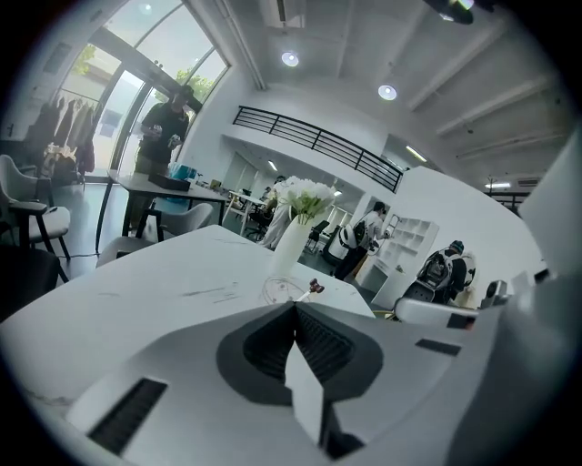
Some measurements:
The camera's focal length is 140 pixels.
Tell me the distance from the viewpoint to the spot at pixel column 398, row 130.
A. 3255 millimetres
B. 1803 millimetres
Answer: A
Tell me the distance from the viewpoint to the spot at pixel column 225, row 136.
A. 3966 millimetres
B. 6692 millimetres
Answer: A
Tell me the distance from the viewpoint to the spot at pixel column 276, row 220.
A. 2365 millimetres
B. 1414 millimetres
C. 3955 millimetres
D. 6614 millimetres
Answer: A
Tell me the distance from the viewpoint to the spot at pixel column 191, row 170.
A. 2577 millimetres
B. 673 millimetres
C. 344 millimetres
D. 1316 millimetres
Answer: A
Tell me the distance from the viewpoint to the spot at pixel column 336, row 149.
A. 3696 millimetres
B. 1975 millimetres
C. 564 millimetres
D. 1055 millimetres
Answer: A
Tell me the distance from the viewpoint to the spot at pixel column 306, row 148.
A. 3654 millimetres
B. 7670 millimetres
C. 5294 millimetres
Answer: A
